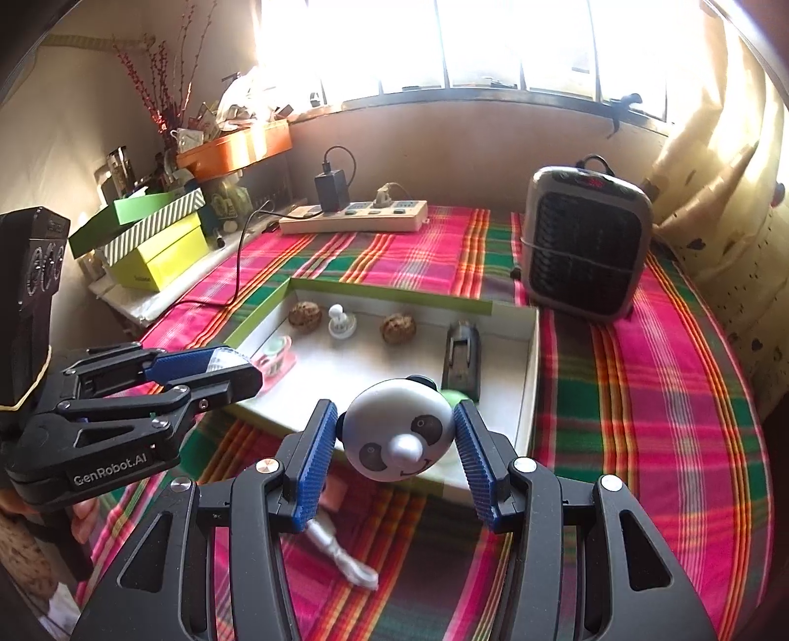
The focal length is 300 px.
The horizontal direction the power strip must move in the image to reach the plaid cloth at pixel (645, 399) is right.
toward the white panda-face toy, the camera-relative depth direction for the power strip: closer
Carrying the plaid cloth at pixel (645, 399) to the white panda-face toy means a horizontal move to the left in the frame.
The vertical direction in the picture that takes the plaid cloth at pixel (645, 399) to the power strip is up.
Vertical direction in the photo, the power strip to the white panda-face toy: down.
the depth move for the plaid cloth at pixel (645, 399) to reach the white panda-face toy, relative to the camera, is closer
